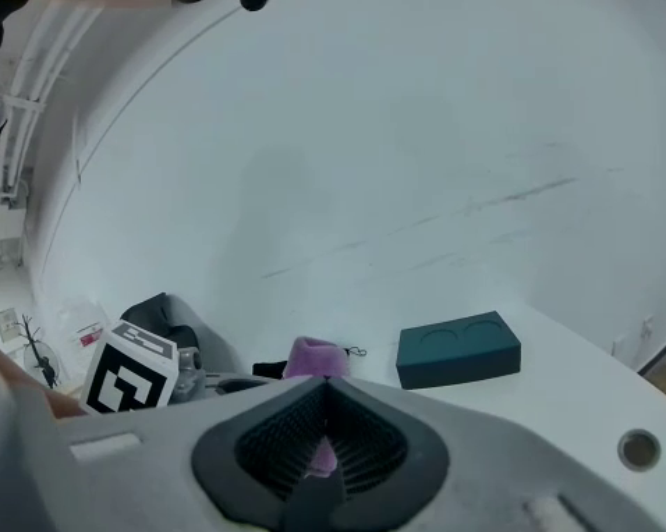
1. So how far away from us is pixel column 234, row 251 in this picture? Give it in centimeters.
62.8 centimeters
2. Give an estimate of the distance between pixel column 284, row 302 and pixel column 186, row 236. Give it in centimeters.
44.0 centimeters
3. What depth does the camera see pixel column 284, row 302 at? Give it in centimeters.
62.2 centimeters
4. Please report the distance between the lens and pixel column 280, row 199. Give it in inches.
22.5 inches
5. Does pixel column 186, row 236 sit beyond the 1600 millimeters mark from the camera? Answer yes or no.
no
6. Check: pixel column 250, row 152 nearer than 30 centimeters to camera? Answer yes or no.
no
